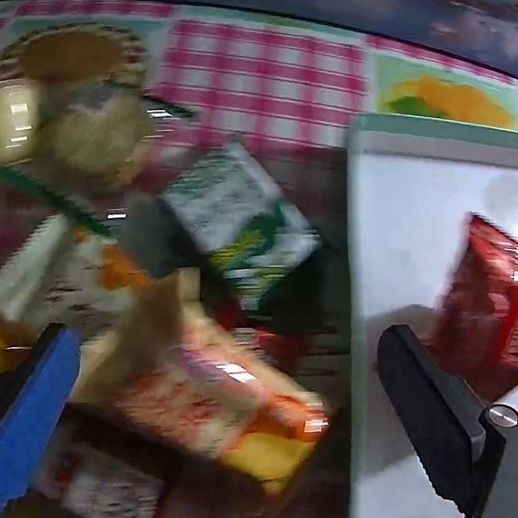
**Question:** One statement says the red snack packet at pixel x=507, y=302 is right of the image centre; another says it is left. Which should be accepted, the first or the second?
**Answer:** the first

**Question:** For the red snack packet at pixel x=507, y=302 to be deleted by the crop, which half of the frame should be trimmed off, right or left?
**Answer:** right

